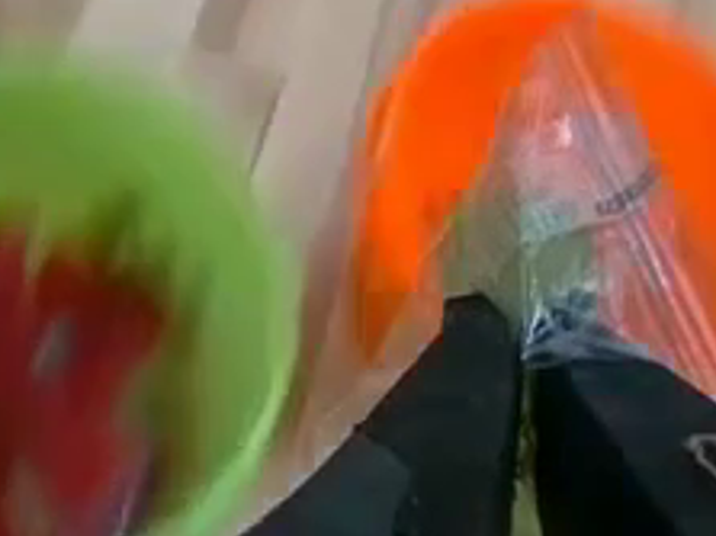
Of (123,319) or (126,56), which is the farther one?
(126,56)

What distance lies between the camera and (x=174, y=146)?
0.965 feet

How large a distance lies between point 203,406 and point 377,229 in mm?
77

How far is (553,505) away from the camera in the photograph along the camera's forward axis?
0.299 ft

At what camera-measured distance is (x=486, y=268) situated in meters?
0.111

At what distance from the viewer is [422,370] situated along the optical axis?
8.8 centimetres

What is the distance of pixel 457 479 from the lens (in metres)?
0.069

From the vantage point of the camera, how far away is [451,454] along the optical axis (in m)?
0.072

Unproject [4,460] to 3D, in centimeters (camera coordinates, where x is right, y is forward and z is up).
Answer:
(-10.5, 32.6, -5.7)

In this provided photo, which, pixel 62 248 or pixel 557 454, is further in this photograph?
pixel 62 248

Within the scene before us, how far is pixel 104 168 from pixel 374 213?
0.082 m

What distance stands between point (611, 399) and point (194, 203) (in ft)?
0.775

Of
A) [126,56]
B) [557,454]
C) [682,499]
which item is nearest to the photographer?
[682,499]

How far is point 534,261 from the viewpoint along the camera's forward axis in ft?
0.343

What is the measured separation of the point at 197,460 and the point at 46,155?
0.103m

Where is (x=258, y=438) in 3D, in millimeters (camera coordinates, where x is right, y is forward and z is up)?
(-24, 259, -41)

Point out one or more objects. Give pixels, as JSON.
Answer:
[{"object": "clear-wrapped candy", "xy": [585, 219]}]

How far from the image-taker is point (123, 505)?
1.119 ft
